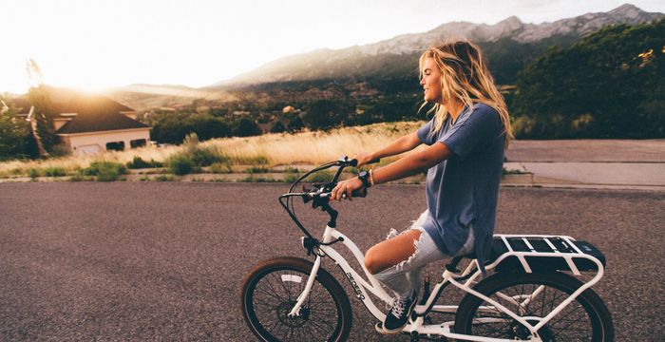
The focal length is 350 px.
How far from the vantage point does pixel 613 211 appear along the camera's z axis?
4918 mm

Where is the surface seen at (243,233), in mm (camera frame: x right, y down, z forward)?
(-1284, 899, 5055)

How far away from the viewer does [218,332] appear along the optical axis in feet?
9.42

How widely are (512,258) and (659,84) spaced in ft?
55.1

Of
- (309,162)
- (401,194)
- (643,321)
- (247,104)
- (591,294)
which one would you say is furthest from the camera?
(247,104)

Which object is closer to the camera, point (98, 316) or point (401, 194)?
point (98, 316)

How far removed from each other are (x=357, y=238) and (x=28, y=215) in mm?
6962

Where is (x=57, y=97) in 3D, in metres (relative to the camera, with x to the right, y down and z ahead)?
(-45.93, -12.29, 58.41)

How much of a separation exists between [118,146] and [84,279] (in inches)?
2358

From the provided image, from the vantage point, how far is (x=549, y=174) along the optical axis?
6977 mm

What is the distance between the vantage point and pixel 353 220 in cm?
525

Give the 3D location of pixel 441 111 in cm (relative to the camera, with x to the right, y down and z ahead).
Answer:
(69, -38, 223)

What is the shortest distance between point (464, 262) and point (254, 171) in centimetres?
684

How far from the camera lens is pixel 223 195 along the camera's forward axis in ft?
24.4

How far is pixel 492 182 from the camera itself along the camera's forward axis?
1843 mm

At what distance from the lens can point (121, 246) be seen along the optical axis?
16.2ft

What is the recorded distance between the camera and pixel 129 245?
4957mm

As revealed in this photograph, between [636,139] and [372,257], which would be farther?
[636,139]

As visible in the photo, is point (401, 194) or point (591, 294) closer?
point (591, 294)

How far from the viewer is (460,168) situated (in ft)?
6.20

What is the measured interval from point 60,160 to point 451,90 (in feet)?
83.0

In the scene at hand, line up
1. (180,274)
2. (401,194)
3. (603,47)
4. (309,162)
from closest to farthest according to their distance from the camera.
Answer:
(180,274), (401,194), (309,162), (603,47)

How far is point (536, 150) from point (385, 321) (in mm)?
9846
